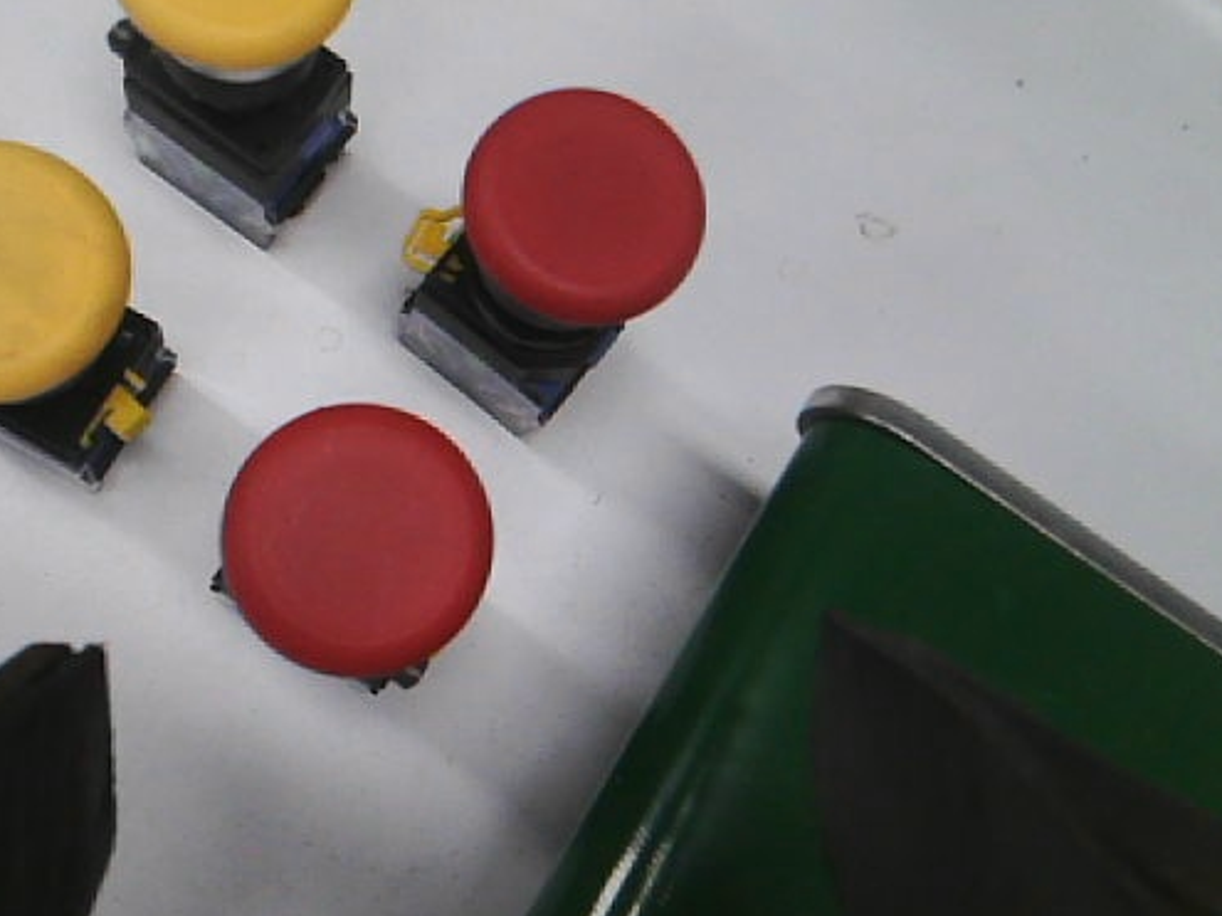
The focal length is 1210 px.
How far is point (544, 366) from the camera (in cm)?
22.2
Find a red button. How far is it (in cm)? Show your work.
Position in the image: (583, 183)
Opposite edges: (465, 207), (704, 207)
Apparent span = 704 - 465 = 239 px
Real span: about 3.8 cm
Depth = focal length * real span / apparent span = 1210 * 3.8 / 239 = 19.2 cm
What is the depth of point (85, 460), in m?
0.210
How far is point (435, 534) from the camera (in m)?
0.169
